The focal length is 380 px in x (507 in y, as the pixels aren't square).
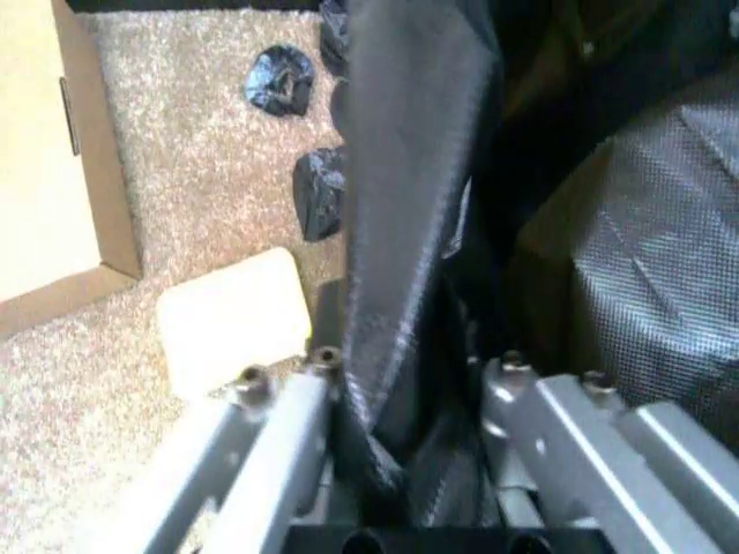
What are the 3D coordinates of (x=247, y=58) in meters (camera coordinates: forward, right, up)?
(0.354, -0.115, 0.158)

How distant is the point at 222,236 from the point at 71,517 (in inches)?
7.88

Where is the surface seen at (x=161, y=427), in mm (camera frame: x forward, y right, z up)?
(303, -170, -92)

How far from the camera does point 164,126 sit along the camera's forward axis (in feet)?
1.11

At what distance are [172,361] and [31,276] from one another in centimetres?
10.4

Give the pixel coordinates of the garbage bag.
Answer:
[407, 221]

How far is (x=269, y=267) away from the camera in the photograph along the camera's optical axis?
0.31 m

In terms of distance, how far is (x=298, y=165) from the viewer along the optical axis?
34.1 centimetres

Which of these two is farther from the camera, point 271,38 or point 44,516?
point 271,38

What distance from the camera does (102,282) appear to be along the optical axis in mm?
291

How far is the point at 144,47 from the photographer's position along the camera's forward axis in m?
0.35

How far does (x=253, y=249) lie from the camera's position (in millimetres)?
332

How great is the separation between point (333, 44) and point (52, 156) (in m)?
0.24

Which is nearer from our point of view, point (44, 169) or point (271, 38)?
point (44, 169)

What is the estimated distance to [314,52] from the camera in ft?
1.18

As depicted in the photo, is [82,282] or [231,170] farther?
[231,170]

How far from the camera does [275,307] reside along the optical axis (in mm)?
303

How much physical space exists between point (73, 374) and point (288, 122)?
0.796 feet
